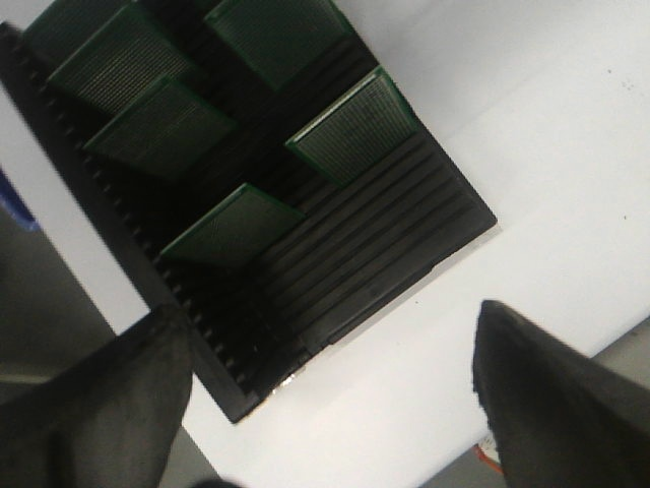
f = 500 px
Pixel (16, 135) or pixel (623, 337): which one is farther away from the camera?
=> pixel (16, 135)
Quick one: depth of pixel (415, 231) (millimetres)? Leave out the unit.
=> 307
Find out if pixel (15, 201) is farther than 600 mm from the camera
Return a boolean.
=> True
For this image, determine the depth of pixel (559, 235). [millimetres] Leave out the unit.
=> 328
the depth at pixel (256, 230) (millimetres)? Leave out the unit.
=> 298
